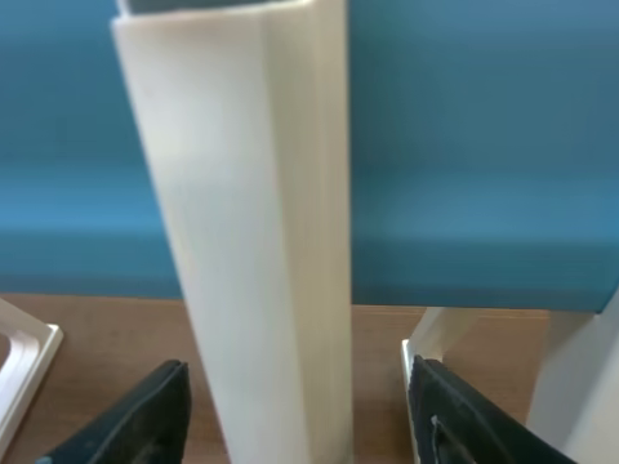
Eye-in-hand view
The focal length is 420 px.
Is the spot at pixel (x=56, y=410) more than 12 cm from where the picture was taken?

yes

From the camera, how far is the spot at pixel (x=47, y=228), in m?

approximately 0.091 m

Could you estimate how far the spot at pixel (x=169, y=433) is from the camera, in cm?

approximately 9.4 cm

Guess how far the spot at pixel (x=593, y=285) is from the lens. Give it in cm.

approximately 8.4 cm

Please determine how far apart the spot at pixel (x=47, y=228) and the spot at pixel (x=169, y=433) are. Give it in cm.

approximately 5.3 cm

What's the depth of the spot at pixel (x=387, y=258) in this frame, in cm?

approximately 8.8 cm

